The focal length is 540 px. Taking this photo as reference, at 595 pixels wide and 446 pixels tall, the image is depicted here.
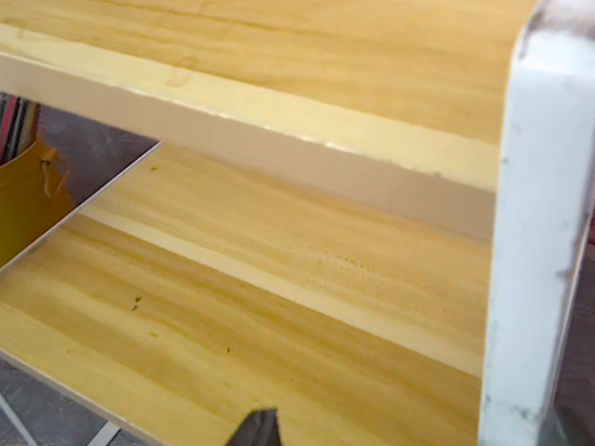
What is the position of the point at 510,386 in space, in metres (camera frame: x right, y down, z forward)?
(0.039, 0.027, 0.096)

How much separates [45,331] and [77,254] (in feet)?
0.160

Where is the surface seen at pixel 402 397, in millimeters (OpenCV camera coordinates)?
(48, 70, 247)

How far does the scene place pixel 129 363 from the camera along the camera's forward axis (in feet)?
0.941

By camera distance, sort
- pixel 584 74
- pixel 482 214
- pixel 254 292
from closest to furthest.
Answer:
pixel 584 74, pixel 482 214, pixel 254 292

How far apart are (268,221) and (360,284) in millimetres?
74

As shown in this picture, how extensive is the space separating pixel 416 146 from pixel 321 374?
193 millimetres

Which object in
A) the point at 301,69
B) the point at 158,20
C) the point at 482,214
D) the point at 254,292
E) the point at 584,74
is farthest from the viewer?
the point at 254,292

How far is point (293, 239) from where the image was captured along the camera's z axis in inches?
12.77

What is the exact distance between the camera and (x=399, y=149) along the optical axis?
0.280 feet

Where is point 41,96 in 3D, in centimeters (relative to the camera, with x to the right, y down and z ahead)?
(-5.5, -2.7, 13.0)

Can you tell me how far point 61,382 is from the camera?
0.287 meters

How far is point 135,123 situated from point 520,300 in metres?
0.080

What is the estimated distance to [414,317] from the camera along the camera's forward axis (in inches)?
10.78

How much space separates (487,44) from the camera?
0.104 meters

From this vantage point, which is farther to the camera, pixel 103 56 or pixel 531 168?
pixel 103 56

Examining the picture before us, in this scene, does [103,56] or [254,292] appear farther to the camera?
[254,292]

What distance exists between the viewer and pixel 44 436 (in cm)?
46.2

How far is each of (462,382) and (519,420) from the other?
0.503ft

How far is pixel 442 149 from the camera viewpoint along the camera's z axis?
0.275 feet

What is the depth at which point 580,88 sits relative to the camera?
58mm

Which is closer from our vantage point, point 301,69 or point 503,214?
point 503,214

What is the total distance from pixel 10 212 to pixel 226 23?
461mm
